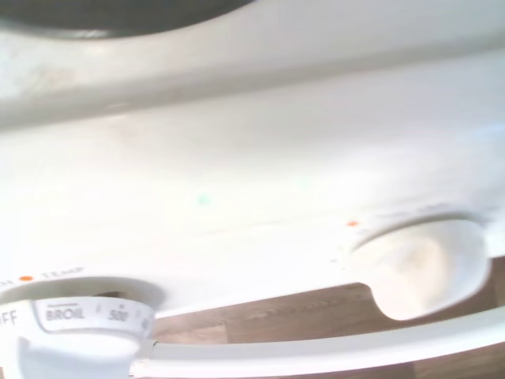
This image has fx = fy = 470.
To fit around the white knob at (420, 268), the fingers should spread 44 mm.
